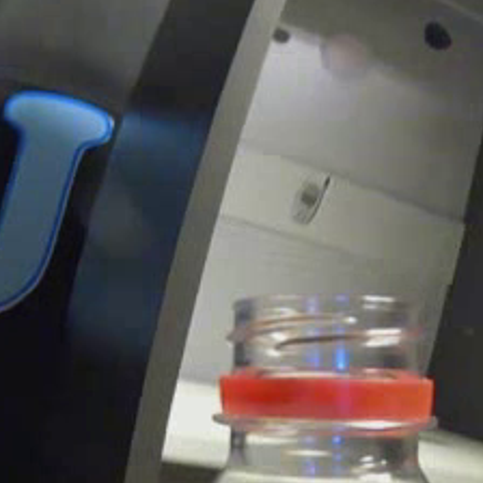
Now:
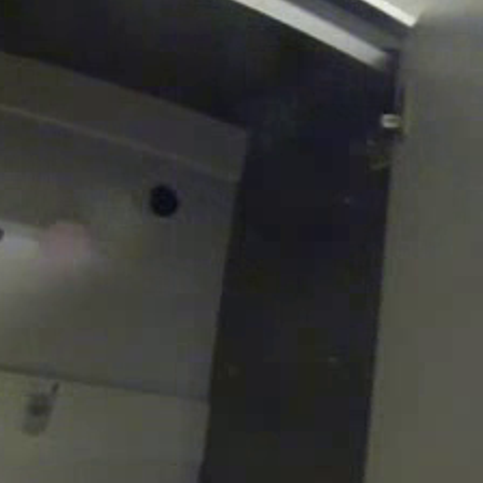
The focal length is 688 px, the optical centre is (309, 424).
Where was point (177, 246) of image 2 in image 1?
[448, 78]
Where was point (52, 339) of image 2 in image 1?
[328, 144]
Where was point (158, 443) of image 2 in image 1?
[414, 259]
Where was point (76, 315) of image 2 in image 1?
[352, 126]
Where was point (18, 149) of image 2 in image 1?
out of view
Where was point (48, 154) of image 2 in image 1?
out of view
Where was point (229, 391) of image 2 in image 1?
out of view
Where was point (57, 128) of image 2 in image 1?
out of view
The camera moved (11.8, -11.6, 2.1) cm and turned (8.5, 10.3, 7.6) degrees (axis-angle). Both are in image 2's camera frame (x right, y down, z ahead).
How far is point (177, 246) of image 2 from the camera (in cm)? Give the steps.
In image 1: (448, 78)
Lens distortion: too large to triangulate
Depth by eye ≈ 71.4 cm
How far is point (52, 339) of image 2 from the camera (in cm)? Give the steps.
In image 1: (328, 144)
Lens distortion: too large to triangulate
Depth by eye ≈ 63.6 cm
